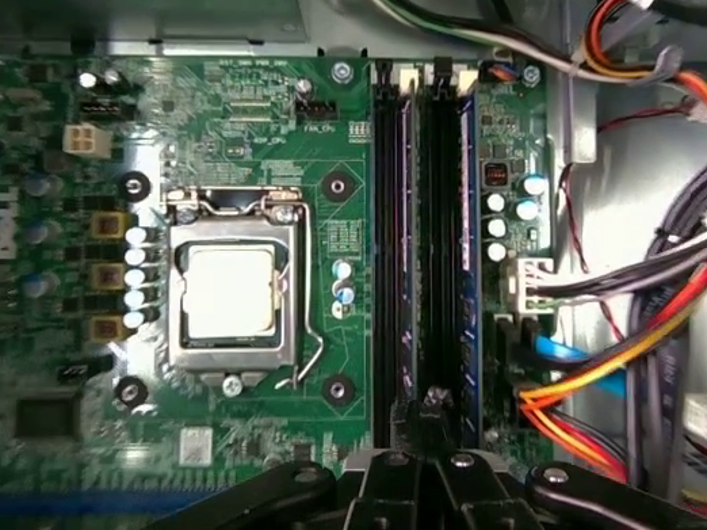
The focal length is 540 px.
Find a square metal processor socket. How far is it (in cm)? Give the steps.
Location: (229, 300)
Edges: (228, 244), (228, 336)
Size in the image = 336 − 244 = 92 px
True size ≈ 3.3 cm
Distance = focal length × true size / size in the image = 540 × 3.3 / 92 = 19.4 cm
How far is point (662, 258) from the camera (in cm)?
15.3
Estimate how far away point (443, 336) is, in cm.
19.7
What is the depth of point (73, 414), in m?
0.19
